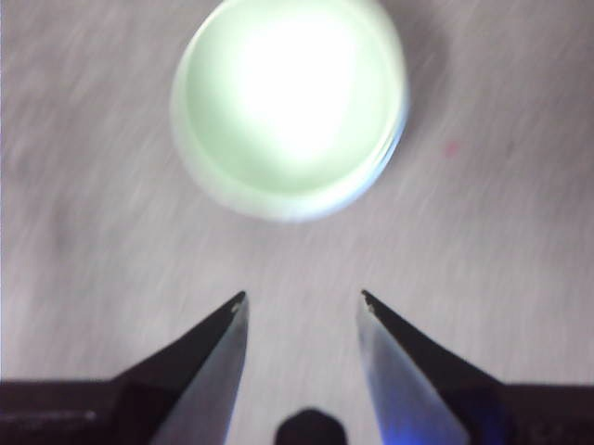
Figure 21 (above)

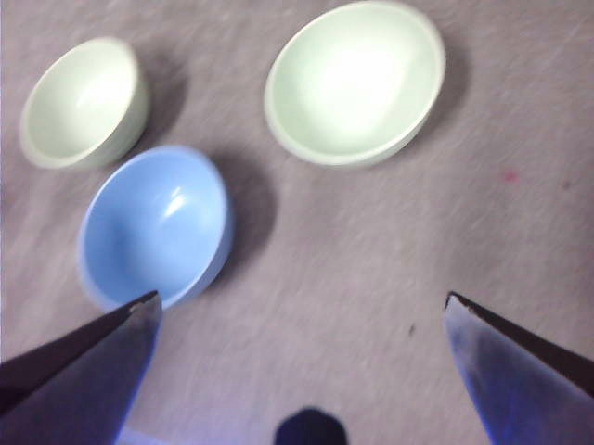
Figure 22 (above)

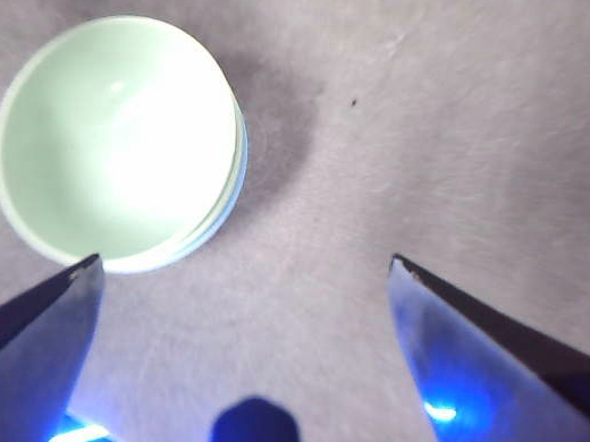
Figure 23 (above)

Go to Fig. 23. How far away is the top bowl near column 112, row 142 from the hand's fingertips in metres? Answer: Approximately 0.238 m
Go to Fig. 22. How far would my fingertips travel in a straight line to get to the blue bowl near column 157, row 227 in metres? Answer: Approximately 0.302 m
